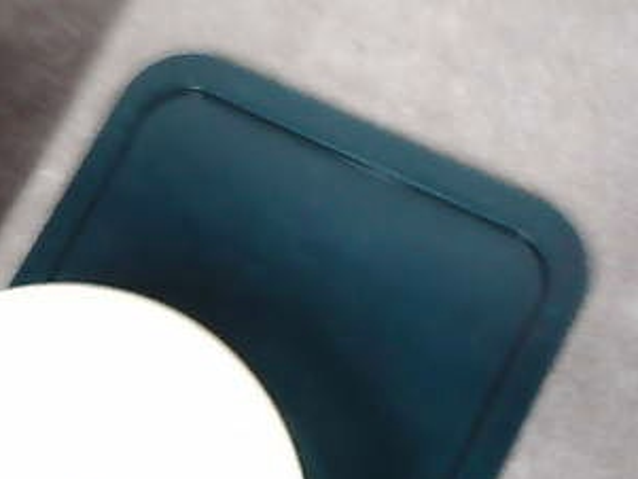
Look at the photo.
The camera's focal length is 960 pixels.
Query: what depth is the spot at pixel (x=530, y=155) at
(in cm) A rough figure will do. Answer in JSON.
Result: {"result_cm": 31}
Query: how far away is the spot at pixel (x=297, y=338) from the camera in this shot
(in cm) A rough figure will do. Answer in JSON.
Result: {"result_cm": 29}
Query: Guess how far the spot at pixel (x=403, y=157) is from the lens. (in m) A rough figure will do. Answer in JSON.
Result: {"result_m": 0.30}
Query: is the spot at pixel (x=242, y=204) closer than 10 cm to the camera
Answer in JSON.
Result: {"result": false}
